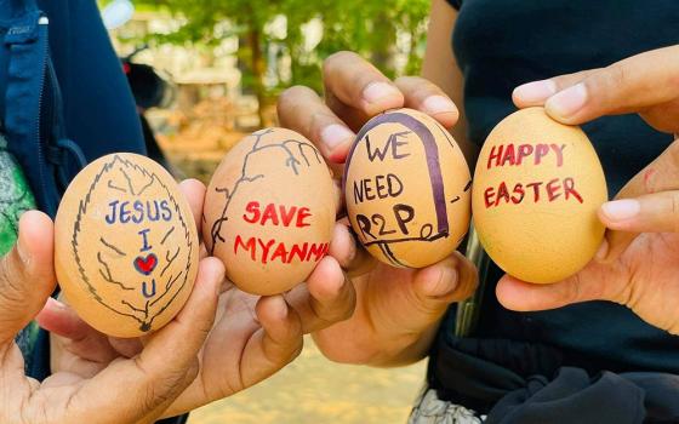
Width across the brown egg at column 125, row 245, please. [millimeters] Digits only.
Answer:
44
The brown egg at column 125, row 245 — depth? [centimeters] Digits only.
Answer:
35
